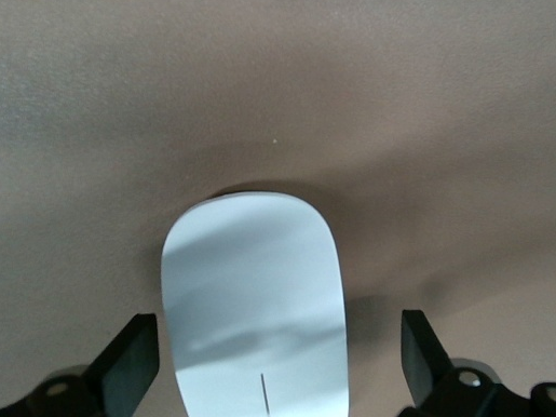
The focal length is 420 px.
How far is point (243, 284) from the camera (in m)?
0.136
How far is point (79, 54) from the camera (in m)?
0.122
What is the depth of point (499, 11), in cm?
12.6
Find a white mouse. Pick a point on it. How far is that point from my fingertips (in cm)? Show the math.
Where the fingertips would meet: at (281, 320), depth: about 16.4 cm
White mouse: at (253, 286), depth: about 13.6 cm
Ahead = object depth - fingertip depth = 13.6 - 16.4 = -2.8 cm
Right of the fingertips: about -0.7 cm
Down from the fingertips: about -2.2 cm
Distance = sqrt(ahead^2 + right^2 + down^2) = sqrt((-2.8)^2 + (-0.7)^2 + (-2.2)^2) = 3.6 cm
